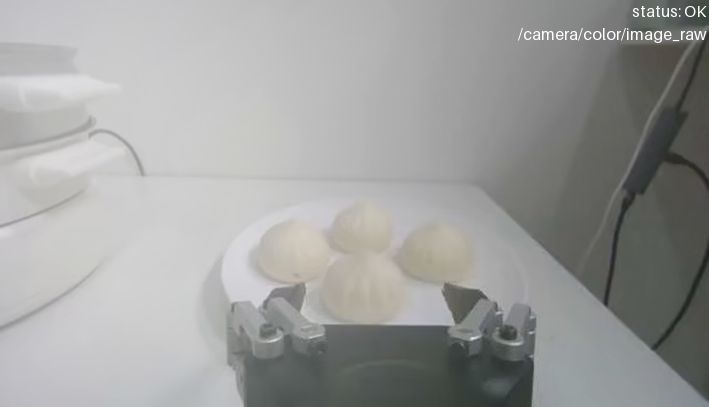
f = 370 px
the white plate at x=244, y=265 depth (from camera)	0.370 metres
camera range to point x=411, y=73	0.649 metres
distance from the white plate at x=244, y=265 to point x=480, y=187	0.540 metres
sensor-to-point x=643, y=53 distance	0.672 metres
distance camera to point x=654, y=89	0.701 metres
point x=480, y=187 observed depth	0.755 metres
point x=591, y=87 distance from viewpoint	0.688 metres
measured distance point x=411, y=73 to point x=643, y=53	0.435 metres
